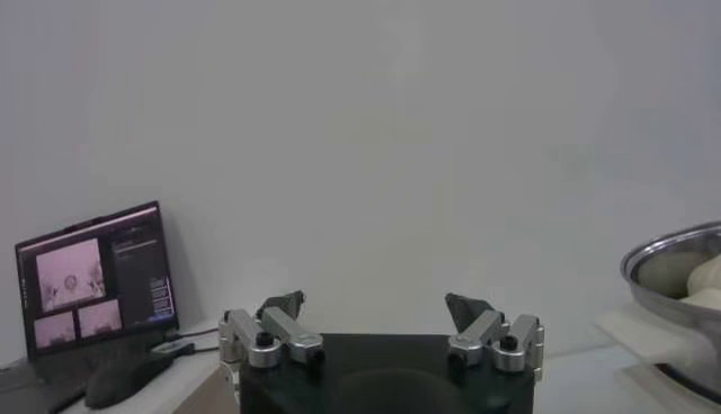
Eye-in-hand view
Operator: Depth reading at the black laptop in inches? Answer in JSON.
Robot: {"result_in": 27.6}
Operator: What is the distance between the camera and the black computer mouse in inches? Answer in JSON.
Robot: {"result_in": 16.9}
